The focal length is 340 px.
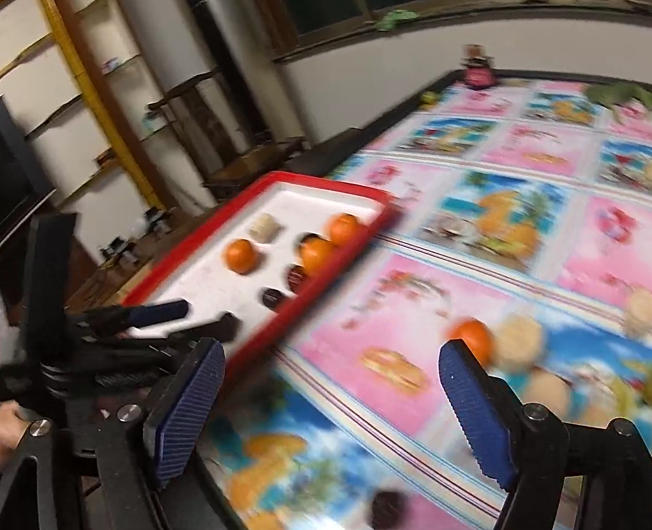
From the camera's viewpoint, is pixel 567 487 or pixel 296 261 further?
pixel 296 261

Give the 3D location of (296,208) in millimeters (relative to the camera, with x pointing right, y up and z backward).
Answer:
(-38, 72, -430)

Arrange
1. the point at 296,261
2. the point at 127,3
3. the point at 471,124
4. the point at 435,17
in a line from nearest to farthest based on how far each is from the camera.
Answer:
the point at 296,261 → the point at 471,124 → the point at 435,17 → the point at 127,3

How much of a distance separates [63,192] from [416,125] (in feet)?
6.60

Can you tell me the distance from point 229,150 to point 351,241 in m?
1.64

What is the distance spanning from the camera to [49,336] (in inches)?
5.48

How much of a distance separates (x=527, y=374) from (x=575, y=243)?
131mm

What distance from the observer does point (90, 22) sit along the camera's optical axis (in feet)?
4.23

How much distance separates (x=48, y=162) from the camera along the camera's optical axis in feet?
4.73

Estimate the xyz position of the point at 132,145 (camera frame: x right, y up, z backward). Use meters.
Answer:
(-1.145, 0.692, -1.694)

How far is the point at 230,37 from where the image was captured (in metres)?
1.61

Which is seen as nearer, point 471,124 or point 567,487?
point 567,487

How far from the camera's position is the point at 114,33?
55.65 inches

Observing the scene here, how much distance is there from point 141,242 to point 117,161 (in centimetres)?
52.3

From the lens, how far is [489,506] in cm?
13.3

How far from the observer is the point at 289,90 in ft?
6.80

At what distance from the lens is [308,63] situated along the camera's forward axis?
180.9cm

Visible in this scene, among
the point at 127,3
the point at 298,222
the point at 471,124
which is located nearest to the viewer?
the point at 298,222

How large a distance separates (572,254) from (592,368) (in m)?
0.10

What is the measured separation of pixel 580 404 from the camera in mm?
149

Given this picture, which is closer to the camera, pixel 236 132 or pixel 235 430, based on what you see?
pixel 235 430

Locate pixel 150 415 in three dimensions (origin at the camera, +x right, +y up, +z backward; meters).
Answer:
(-0.045, -0.039, -0.074)

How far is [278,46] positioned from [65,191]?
1.60 metres
